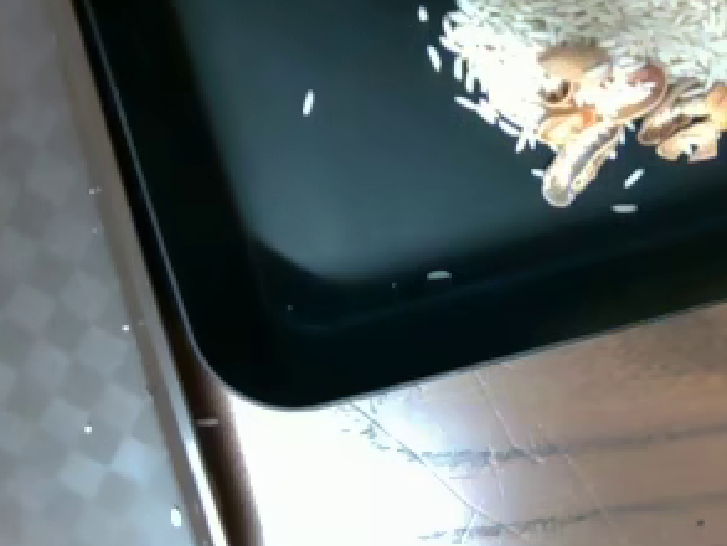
> The point at 604,115 closer than 100 millimeters to the lens?
no
> How far is the point at 194,70 from me, looking through this camera (millimetres)? Use a full sentence.
The scene depth at the point at 194,70 is 223 millimeters.
> Please report the distance between the lens and the black tray at 271,142. Measure in millimetres. Use a full sentence.
In camera coordinates, the black tray at 271,142 has a depth of 227 millimeters.
> What's the depth of the point at 616,495 in this frame (millimetres)? Use a full sentence.
The z-distance from the camera to the point at 616,495 is 243 millimeters.
